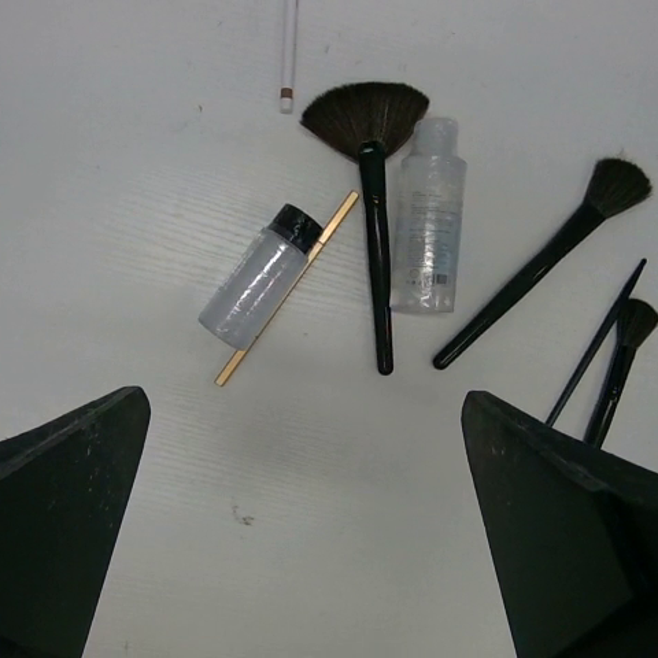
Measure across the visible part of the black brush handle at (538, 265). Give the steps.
Physical span ≈ 15.1 cm
Endpoints: (436, 368), (595, 209)
Span in the image = √((595 - 436)² + (368 - 209)²) = 225 px
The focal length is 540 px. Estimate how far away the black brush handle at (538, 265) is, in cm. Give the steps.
Depth = focal length × physical span / span in the image = 540 × 15.1 / 225 = 36.2 cm
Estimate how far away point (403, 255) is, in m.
0.33
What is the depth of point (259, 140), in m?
0.34
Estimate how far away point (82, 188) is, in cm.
33.0
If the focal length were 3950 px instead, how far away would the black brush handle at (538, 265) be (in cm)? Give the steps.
Depth = focal length × physical span / span in the image = 3950 × 15.1 / 225 = 265.1 cm
